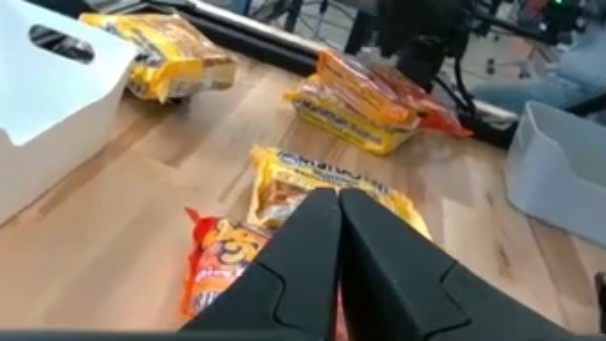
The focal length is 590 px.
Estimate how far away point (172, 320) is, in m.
0.32
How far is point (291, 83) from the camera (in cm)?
73.1
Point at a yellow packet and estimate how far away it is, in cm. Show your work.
Position in the image: (325, 110)
Opposite edges: (295, 90), (402, 143)
Apparent span = √((402 - 295)² + (143 - 90)²) = 119 px
Physical span ≈ 12.6 cm
Depth = focal length × physical span / apparent span = 590 × 12.6 / 119 = 62.5 cm
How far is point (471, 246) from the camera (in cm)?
49.5
